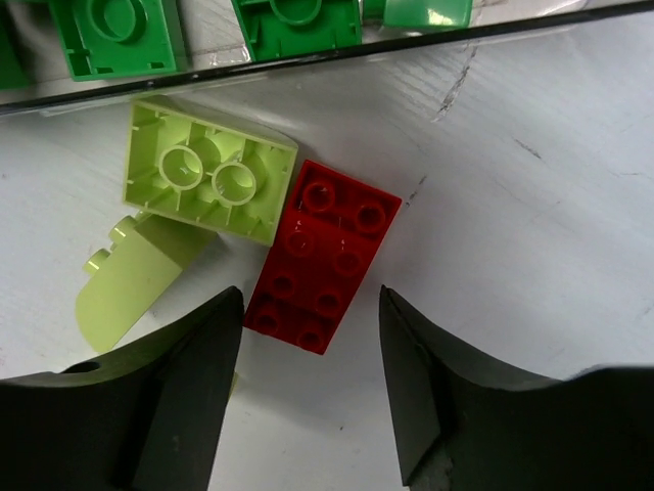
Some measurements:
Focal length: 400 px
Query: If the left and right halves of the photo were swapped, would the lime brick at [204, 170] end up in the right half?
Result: yes
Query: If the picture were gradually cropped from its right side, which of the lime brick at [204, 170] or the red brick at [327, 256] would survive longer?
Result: the lime brick
